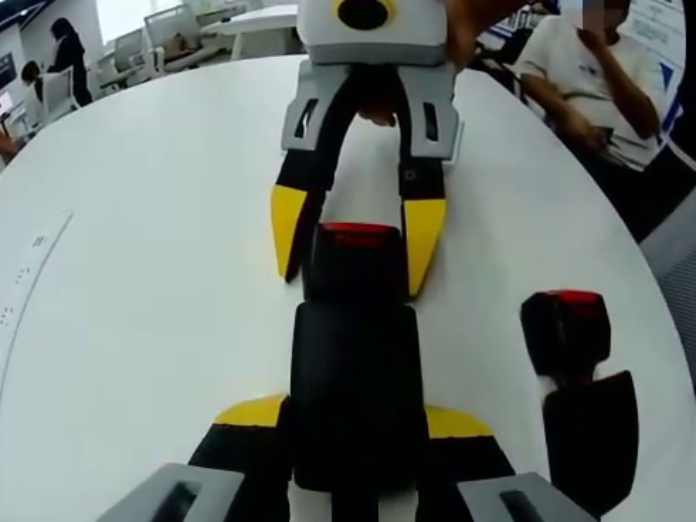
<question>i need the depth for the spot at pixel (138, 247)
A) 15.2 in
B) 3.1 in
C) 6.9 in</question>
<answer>C</answer>
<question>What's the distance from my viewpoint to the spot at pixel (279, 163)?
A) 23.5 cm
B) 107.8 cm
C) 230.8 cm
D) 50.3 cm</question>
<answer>A</answer>
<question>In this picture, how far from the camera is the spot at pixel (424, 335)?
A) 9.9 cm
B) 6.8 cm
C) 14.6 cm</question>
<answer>C</answer>
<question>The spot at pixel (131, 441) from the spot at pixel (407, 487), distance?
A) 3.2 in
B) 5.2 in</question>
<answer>B</answer>
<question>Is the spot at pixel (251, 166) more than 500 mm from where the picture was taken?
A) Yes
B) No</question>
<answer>B</answer>
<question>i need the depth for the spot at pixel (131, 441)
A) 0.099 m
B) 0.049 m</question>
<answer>A</answer>
